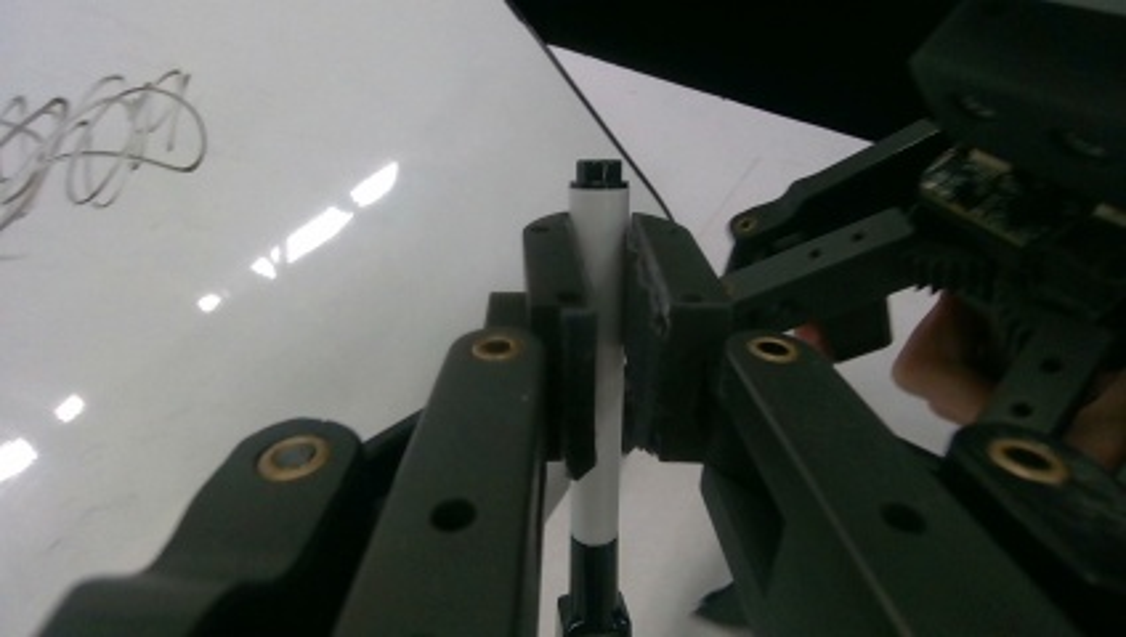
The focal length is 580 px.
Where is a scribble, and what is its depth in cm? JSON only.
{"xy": [131, 128], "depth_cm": 16.7}
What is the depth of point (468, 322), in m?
0.214
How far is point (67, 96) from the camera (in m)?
0.160
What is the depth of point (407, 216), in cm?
20.9
